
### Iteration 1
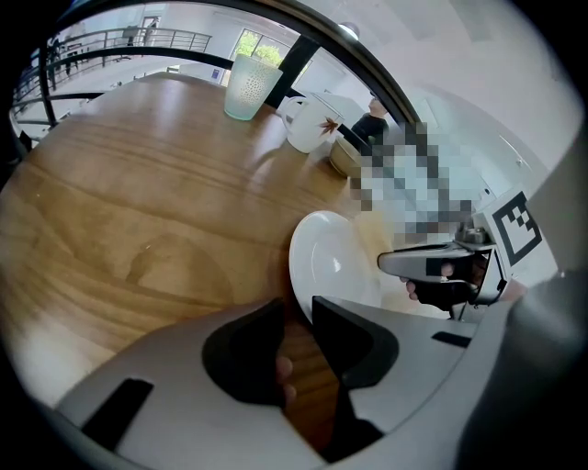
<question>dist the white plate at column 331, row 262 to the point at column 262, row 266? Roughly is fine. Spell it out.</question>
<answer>Three inches.</answer>
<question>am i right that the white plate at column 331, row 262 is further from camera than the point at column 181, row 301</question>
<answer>Yes.</answer>
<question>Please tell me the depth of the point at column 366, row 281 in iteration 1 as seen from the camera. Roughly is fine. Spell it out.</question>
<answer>Seven inches.</answer>

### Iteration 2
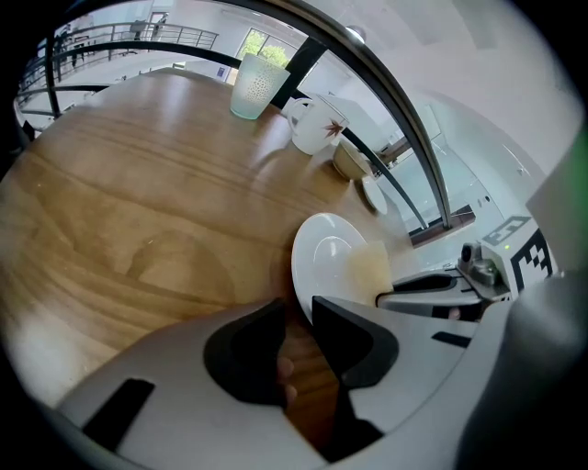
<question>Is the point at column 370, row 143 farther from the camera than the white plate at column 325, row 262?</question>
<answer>Yes.</answer>
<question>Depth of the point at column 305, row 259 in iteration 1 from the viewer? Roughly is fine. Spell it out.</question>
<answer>Five inches.</answer>
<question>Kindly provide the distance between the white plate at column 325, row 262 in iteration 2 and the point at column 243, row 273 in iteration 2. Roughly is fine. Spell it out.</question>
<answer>Four inches.</answer>
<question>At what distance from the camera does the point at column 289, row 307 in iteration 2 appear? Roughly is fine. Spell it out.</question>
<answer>Four inches.</answer>
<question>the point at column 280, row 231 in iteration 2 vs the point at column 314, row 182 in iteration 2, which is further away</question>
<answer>The point at column 314, row 182 in iteration 2.</answer>
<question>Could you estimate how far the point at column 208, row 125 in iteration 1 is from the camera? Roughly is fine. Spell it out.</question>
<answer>Six inches.</answer>
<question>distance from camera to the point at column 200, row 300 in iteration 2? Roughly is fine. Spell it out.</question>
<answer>Three inches.</answer>
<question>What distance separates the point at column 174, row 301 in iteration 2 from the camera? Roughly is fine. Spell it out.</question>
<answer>Three inches.</answer>
